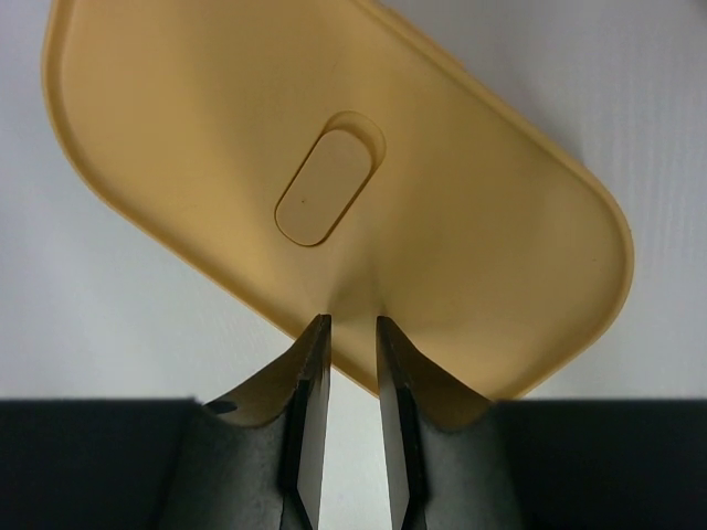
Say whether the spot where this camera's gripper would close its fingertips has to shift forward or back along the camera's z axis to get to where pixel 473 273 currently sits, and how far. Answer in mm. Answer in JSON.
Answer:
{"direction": "back", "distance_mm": 19}

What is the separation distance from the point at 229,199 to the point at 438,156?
0.068m

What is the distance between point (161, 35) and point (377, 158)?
72mm

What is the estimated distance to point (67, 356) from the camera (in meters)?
0.265

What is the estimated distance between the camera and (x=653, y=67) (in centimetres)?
14.0

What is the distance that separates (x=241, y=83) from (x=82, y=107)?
0.190ft

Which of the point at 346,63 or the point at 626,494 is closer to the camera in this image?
the point at 626,494

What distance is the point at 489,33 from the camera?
0.146m

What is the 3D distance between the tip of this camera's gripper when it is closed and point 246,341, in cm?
9.8

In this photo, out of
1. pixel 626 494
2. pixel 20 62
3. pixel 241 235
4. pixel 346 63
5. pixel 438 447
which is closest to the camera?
pixel 626 494

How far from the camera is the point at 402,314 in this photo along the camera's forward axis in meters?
0.141

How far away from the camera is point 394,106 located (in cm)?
11.7

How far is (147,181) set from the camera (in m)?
0.145

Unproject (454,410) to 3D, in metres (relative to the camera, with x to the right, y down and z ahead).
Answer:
(0.016, 0.023, 0.071)

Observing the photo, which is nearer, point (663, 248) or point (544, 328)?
point (544, 328)

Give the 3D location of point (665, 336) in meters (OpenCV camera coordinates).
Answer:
(0.126, 0.027, 0.176)

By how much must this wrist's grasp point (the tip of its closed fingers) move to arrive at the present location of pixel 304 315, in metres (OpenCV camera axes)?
(-0.017, -0.003, 0.002)

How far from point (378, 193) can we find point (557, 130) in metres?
0.076

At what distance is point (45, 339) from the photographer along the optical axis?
26.4 cm

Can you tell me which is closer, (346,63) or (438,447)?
(438,447)

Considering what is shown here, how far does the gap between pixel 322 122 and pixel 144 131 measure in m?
0.060

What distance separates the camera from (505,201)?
12.0 centimetres

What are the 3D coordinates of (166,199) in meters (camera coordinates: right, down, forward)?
(-0.065, -0.024, 0.146)

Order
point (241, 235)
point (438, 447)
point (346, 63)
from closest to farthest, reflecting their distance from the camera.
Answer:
point (438, 447) → point (346, 63) → point (241, 235)

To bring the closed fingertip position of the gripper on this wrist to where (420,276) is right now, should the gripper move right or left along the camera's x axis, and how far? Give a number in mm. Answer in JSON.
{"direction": "right", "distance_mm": 21}

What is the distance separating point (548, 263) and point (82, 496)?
12.0cm

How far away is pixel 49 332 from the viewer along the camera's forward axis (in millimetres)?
260
